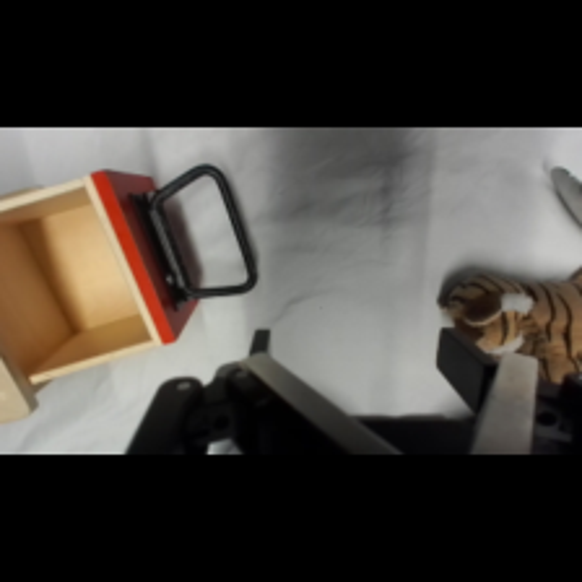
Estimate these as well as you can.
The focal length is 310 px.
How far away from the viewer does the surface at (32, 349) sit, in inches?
Around 9.6 in.
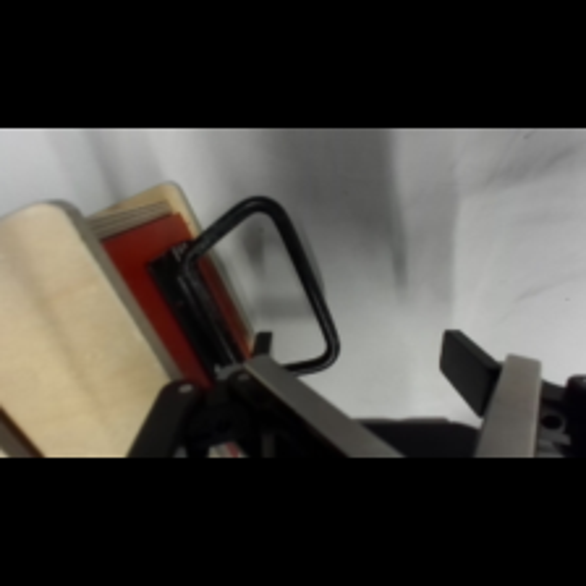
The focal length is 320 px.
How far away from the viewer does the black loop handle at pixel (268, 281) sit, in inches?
Around 8.4 in.
